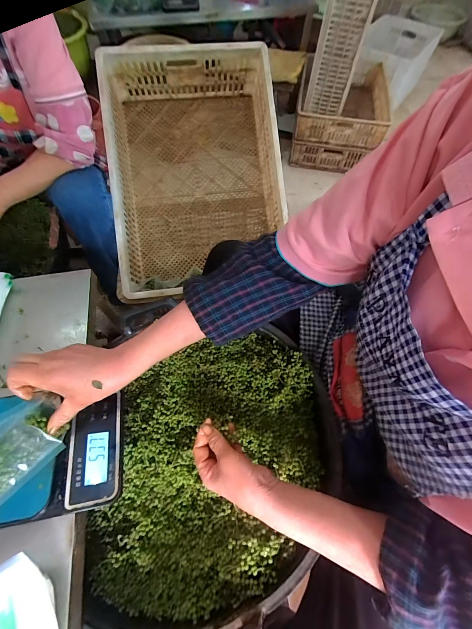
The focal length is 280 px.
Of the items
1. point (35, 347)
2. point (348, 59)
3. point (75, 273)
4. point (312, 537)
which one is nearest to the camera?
point (312, 537)

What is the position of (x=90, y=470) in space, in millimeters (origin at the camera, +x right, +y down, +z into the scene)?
(-190, 203, 360)

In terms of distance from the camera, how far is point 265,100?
2.655 ft

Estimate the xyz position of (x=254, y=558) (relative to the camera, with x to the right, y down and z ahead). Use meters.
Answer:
(0.023, 0.306, 0.345)

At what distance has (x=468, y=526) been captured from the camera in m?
0.217

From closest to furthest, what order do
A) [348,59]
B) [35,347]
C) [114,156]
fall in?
[35,347] < [114,156] < [348,59]

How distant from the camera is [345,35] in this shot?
110.8 centimetres

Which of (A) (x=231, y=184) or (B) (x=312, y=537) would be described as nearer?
(B) (x=312, y=537)

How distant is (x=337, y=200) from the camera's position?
257 millimetres

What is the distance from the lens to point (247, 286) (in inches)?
12.38

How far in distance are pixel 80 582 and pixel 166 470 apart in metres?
0.151

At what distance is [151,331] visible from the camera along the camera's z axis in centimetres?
34.6

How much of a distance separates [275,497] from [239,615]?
14.7 centimetres

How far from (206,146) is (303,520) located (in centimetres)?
100.5

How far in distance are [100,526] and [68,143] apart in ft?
2.413

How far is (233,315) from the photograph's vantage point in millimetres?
326

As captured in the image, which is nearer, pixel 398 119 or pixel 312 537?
pixel 312 537

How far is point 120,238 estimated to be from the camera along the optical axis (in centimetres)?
70.8

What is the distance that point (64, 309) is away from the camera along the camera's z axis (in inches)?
19.70

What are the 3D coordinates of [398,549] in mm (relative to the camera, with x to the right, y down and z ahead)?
(147, 212, 248)

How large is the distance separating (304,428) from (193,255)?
24.57 inches

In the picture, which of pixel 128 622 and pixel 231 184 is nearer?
pixel 128 622

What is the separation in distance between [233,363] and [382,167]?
0.346m
